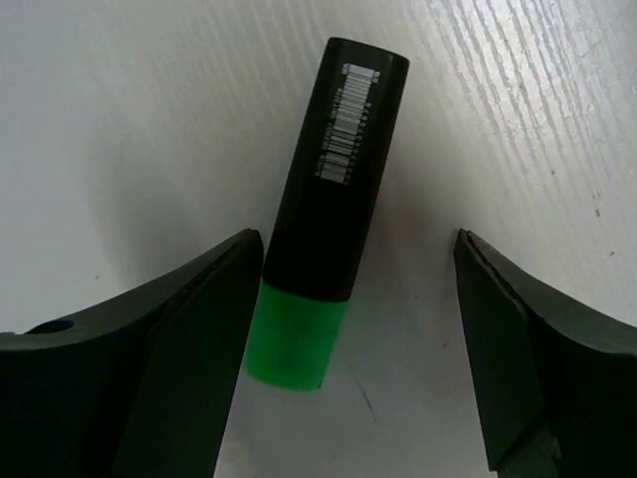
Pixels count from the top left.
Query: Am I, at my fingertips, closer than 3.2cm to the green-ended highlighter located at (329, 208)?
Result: Yes
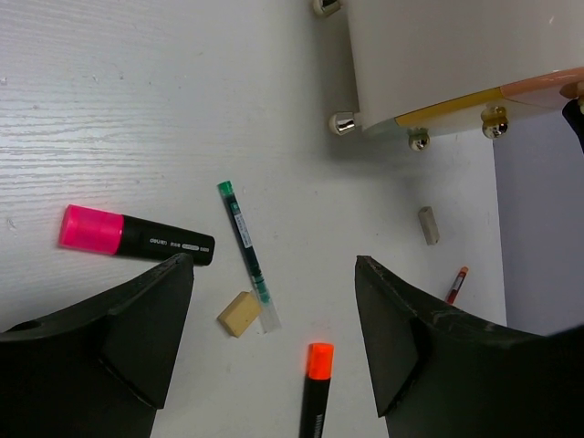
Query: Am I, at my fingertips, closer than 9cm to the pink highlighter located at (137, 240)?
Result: No
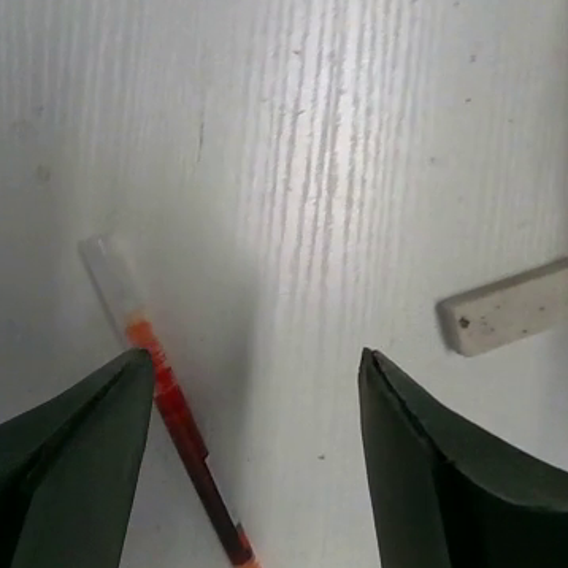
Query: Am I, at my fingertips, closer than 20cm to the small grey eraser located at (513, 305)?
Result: Yes
